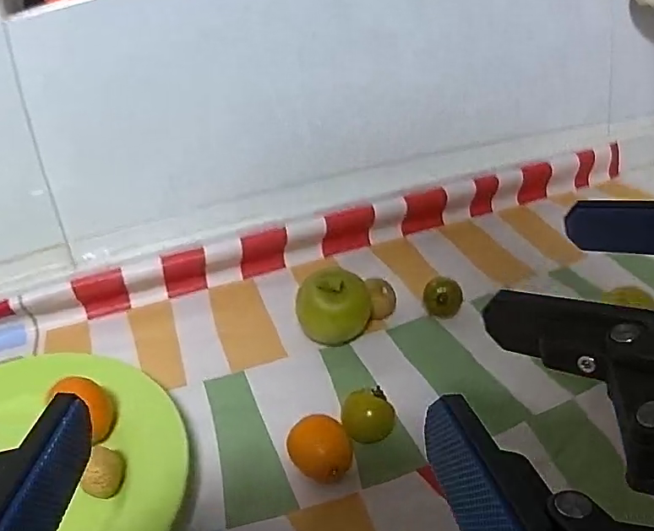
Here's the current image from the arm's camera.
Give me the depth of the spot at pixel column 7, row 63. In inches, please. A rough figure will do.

12

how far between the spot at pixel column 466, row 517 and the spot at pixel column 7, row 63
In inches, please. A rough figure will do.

15

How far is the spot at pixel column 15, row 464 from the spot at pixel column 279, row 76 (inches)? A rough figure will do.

14

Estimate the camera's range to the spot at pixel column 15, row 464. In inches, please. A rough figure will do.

3

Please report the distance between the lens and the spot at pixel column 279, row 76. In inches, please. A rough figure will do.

15

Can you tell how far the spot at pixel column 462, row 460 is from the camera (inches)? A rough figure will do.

4

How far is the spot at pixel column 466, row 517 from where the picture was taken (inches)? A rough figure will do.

4

